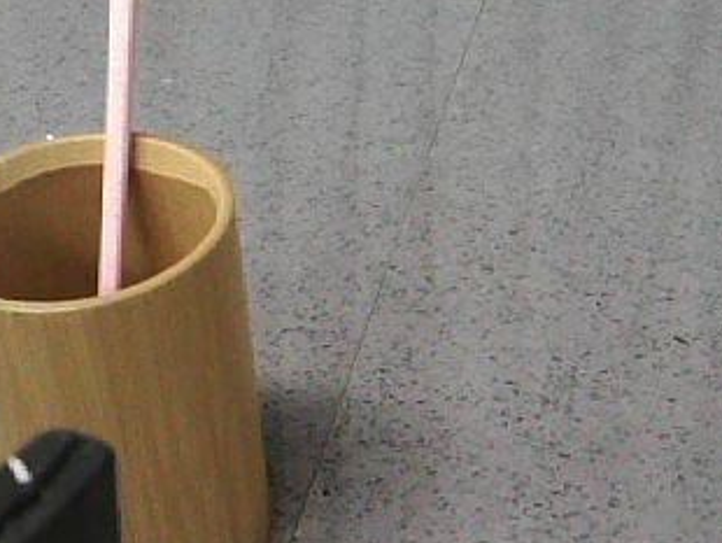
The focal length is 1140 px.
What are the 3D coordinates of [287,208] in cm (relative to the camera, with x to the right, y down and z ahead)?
(-3.4, -2.9, 52.9)

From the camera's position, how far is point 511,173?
545 millimetres

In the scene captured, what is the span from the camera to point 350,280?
19.14 inches

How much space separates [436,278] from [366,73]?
0.182 meters

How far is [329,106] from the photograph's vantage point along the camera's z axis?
601 mm

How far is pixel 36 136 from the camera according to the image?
0.589 meters

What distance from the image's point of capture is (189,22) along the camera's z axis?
2.238ft

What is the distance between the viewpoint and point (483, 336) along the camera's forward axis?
0.455m

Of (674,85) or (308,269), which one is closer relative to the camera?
(308,269)

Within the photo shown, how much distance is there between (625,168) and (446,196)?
3.50 inches

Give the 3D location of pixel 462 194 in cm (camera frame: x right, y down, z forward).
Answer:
(4.7, -3.6, 53.3)

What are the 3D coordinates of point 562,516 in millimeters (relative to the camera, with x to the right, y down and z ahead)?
(67, 81, 385)

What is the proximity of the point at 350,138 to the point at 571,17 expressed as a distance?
18.1cm

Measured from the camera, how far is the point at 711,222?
507mm

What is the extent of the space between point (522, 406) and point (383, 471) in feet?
0.194

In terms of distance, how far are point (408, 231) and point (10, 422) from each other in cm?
24.2

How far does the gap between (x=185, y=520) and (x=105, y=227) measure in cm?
8.7

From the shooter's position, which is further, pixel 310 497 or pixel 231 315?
pixel 310 497

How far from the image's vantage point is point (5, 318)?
0.922 feet

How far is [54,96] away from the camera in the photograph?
2.028 ft

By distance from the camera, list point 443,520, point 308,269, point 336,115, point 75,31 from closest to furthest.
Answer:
point 443,520, point 308,269, point 336,115, point 75,31

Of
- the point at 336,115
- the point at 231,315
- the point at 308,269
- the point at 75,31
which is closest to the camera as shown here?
the point at 231,315

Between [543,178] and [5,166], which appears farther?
[543,178]
